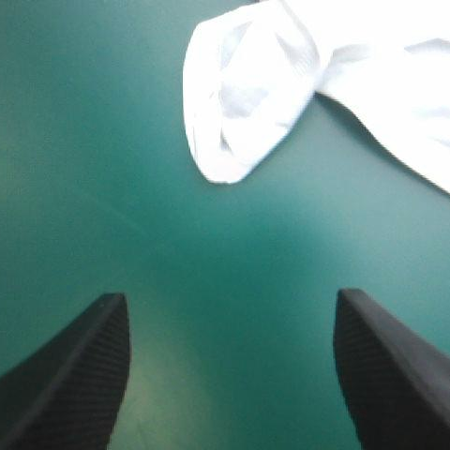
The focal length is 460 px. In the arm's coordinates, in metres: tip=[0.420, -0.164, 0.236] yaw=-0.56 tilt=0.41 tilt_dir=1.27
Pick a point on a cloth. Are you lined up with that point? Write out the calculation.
Cloth: pixel (432, 74)
Where the gripper would land: (258, 262)
Error right in the image ~ 0.095 m
Error up in the image ~ 0.099 m
Image right, in the arm's axes = (cos(yaw), sin(yaw)) = (cos(-0.56), sin(-0.56)) = (0.847, -0.531)
Image up, in the arm's axes = (-sin(yaw), cos(yaw)) = (0.531, 0.847)
Move = error right * image right + error up * image up = 0.095 * (0.847, -0.531) + 0.099 * (0.531, 0.847) = (0.133, 0.033) m
Target = tip + move = (0.420, -0.164) + (0.133, 0.033) = (0.553, -0.131) m
Distance to move = sqrt(0.133**2 + 0.033**2) = 0.137 m
Lined up (within 0.02 m)? 0.137 >= 0.02, so no
